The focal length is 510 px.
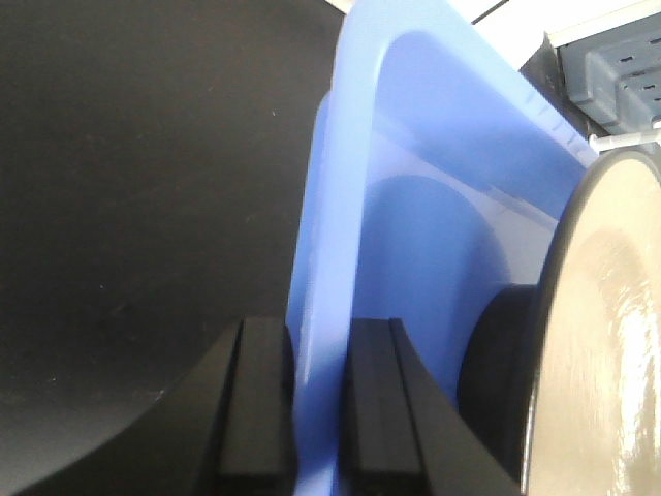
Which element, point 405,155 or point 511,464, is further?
point 405,155

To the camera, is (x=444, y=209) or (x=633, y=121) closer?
(x=444, y=209)

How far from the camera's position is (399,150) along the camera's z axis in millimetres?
167

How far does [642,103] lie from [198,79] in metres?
1.074

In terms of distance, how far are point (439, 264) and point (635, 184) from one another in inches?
2.68

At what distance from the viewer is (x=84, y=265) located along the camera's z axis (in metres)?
0.310

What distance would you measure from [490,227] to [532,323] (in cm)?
9.8

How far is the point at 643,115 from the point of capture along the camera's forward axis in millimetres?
1114

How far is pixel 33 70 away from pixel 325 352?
0.295 m

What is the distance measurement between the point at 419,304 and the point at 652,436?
141mm

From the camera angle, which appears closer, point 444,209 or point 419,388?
point 419,388

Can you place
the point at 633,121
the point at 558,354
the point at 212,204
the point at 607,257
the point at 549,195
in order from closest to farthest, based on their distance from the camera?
1. the point at 558,354
2. the point at 607,257
3. the point at 549,195
4. the point at 212,204
5. the point at 633,121

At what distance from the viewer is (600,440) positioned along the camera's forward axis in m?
0.188

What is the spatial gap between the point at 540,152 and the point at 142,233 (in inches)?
9.84

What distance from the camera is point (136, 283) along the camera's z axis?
1.085ft

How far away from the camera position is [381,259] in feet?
0.545

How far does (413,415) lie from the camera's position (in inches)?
3.03

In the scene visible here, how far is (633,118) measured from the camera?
1067 mm

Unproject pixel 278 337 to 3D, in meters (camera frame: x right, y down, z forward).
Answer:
(-0.008, 0.021, 0.098)

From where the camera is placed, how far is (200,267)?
36.3 cm

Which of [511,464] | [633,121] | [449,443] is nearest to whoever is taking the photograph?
[449,443]

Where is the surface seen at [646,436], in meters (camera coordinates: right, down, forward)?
(0.143, 0.092, 0.224)

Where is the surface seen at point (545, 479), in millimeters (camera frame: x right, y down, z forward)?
(66, 73, 149)
